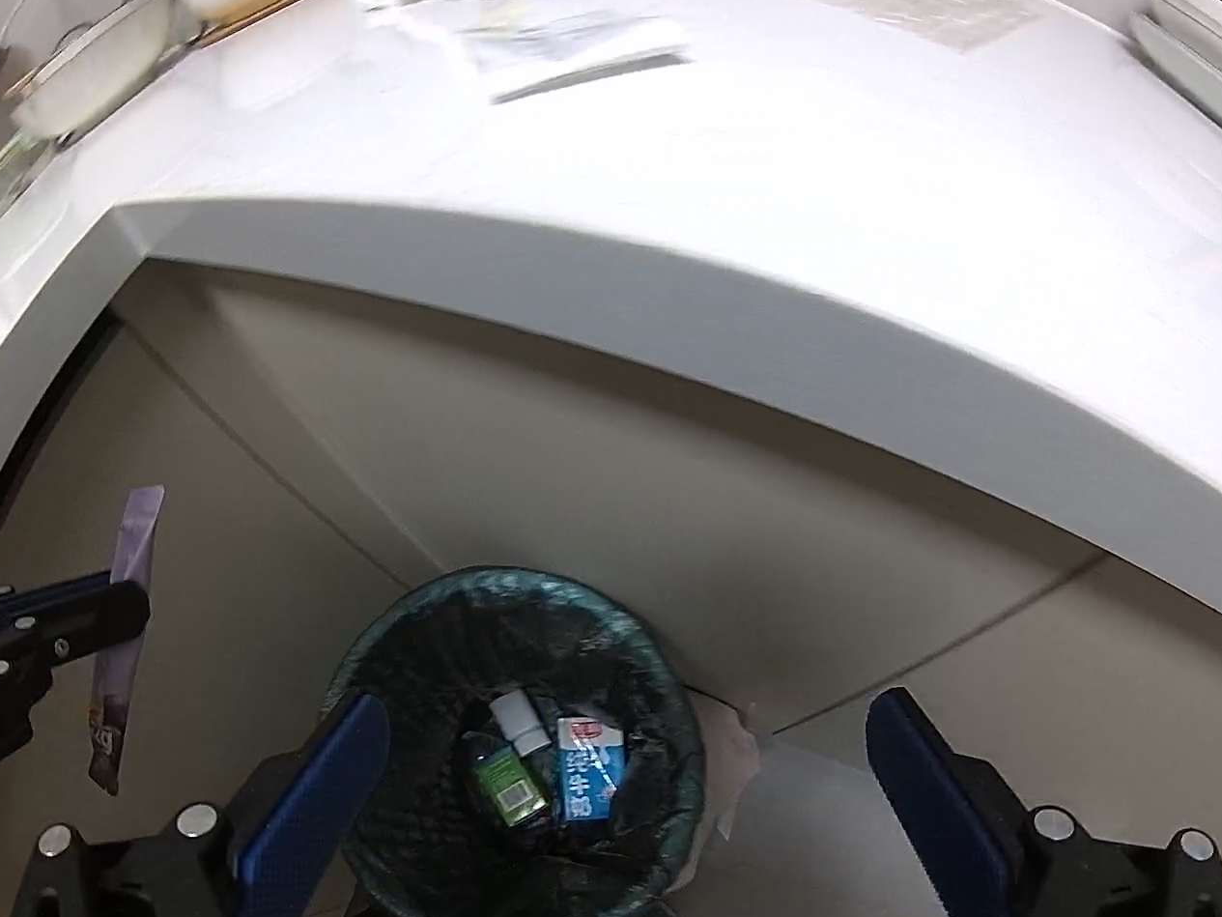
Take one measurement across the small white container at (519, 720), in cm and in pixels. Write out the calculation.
Real span ≈ 6.6 cm
Edge pixels: (503, 695), (534, 751)
Span in pixels = √((534 − 503)² + (751 − 695)²) = 64 px
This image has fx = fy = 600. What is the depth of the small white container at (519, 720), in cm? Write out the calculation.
Distance from the camera = focal length × real span / span in pixels = 600 × 6.6 / 64 = 61.9 cm
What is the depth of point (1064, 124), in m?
0.130
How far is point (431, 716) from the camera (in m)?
0.521
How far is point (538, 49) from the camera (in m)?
0.148
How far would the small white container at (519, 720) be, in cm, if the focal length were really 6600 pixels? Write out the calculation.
Distance from the camera = focal length × real span / span in pixels = 6600 × 6.6 / 64 = 680.6 cm
